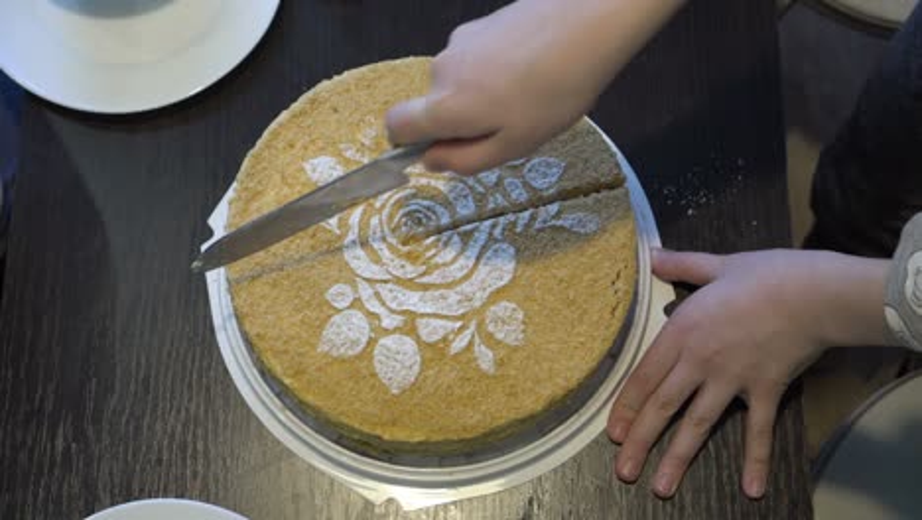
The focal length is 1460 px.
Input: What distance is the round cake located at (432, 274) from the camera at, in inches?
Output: 34.1 inches
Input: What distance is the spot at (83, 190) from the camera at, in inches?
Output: 36.7 inches
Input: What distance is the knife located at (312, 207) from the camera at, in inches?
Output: 33.2 inches
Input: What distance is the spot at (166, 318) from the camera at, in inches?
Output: 35.5 inches
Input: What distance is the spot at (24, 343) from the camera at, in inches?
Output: 35.3 inches
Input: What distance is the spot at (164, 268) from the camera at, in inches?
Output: 36.0 inches
